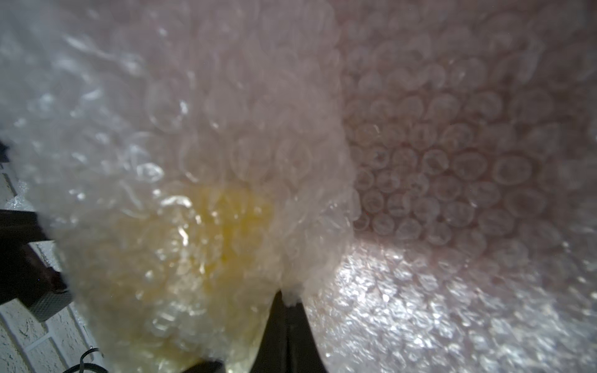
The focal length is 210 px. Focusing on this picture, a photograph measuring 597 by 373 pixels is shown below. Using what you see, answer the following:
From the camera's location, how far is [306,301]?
117 mm

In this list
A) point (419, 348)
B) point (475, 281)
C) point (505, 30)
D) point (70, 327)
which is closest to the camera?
point (505, 30)

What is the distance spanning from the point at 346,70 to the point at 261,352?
0.324ft

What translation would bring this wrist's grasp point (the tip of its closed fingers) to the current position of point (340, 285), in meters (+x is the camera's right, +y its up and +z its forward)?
(0.028, -0.002, 0.019)

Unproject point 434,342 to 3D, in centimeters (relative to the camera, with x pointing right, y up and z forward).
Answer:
(6.9, -7.0, 9.9)

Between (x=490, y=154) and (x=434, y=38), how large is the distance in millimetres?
41

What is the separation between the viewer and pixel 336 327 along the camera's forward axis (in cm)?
12.6

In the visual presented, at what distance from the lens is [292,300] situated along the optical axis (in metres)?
0.10

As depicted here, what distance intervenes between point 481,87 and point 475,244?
0.05m

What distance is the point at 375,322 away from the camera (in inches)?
4.38

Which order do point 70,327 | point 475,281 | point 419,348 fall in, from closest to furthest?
point 475,281
point 419,348
point 70,327

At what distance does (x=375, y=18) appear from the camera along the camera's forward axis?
0.07 metres

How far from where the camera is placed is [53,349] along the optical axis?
51.8 cm

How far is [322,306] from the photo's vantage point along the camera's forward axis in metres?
0.12

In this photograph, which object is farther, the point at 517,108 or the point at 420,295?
the point at 420,295

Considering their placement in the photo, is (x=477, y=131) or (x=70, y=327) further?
(x=70, y=327)

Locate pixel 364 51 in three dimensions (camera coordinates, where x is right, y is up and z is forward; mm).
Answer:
(29, 46, 78)

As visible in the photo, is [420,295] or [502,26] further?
[420,295]

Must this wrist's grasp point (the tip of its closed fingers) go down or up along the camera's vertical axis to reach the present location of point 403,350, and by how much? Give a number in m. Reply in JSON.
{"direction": "down", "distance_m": 0.031}

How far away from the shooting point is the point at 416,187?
84mm

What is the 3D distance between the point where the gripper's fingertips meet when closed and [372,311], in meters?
0.05

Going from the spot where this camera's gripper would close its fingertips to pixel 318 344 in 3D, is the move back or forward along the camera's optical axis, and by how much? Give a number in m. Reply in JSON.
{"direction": "forward", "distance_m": 0.042}

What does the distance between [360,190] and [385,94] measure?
38 mm

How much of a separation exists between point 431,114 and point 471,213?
3.8cm

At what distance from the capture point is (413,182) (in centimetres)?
8.4

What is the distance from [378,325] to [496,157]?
0.299 feet

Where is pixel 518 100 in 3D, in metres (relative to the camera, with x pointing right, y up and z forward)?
(0.072, 0.024, 0.066)
